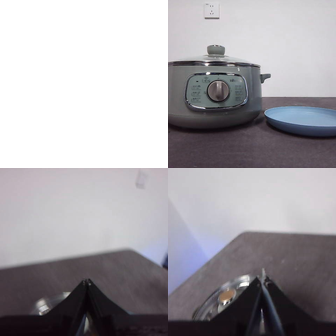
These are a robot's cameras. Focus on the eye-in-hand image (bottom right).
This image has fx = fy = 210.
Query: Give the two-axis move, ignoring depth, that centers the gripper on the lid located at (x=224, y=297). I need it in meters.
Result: left 0.09 meters, down 0.23 meters
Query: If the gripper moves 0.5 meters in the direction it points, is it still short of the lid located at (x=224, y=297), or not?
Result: no
